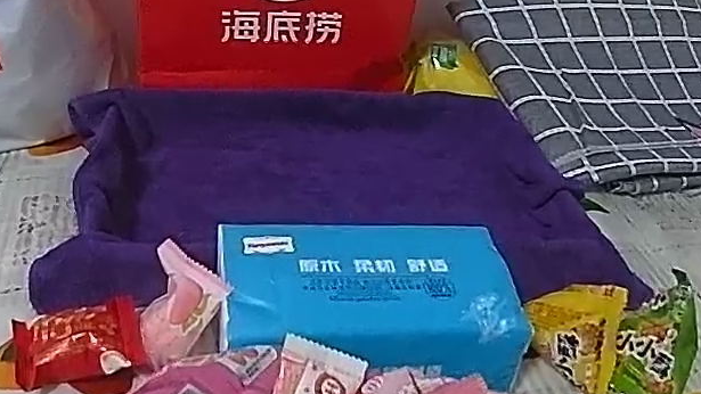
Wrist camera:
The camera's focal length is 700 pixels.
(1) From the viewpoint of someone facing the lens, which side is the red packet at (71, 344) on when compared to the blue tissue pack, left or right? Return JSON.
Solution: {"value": "right"}
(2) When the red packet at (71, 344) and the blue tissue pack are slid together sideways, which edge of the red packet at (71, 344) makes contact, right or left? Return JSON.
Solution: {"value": "right"}
